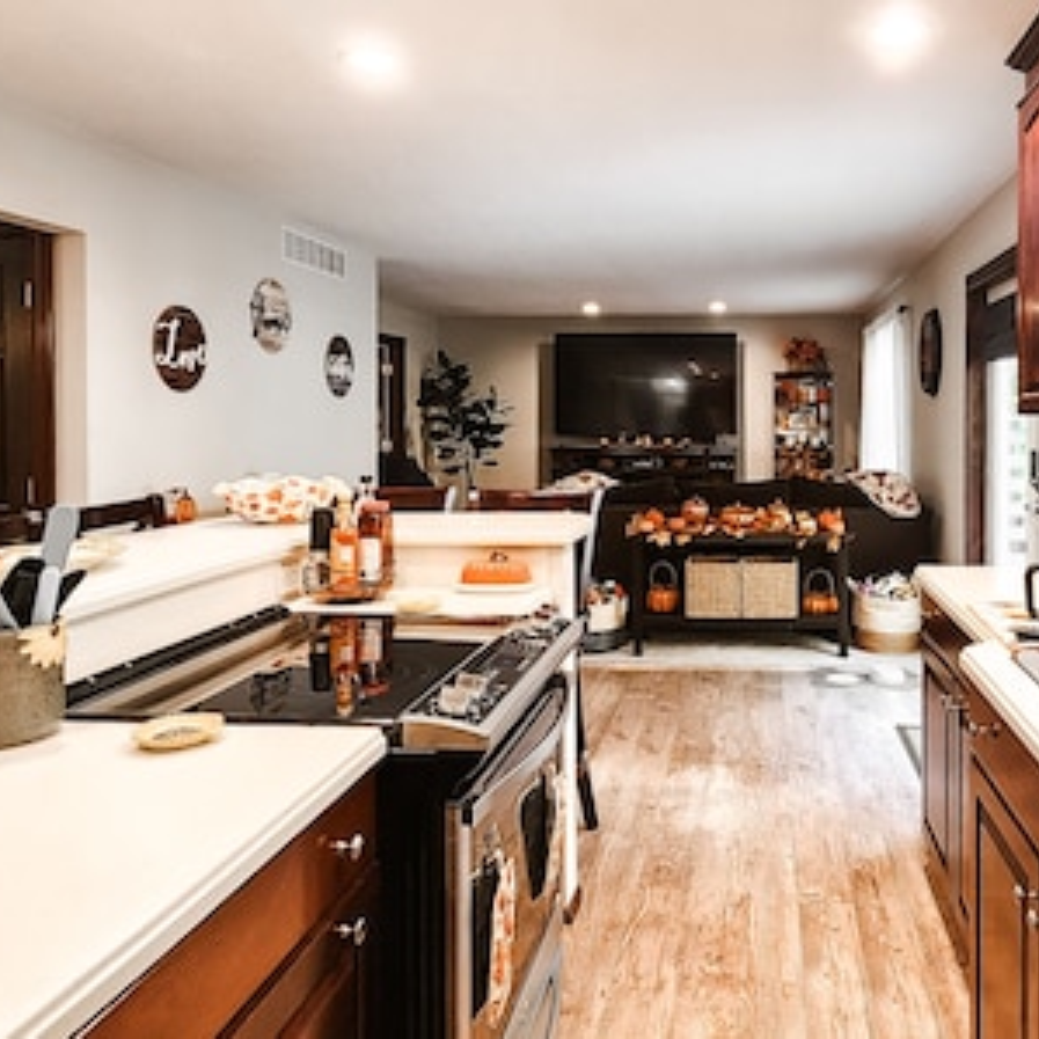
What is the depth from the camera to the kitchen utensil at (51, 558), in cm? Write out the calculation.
Edge pixels: (66, 505), (43, 626)
Actual size across the view ≈ 17.3 cm
Apparent size = sqrt((66 - 43)^2 + (626 - 505)^2) = 123 px
Focal length ≈ 1180 px
Distance from the camera = focal length * actual size / apparent size = 1180 * 17.3 / 123 = 166.0 cm
